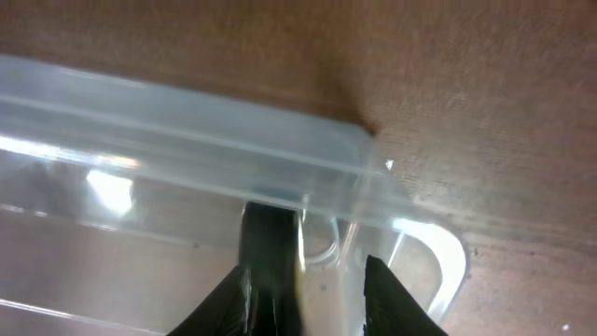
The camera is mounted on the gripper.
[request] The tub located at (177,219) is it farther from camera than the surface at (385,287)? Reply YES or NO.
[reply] YES.
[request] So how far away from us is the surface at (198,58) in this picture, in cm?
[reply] ~16.3 cm.
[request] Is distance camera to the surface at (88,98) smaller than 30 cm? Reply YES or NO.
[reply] YES.
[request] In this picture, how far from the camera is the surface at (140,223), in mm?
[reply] ~219 mm.
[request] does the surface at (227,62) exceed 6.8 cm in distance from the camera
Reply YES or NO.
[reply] YES.
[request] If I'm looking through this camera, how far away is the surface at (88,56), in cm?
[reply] ~16.8 cm.
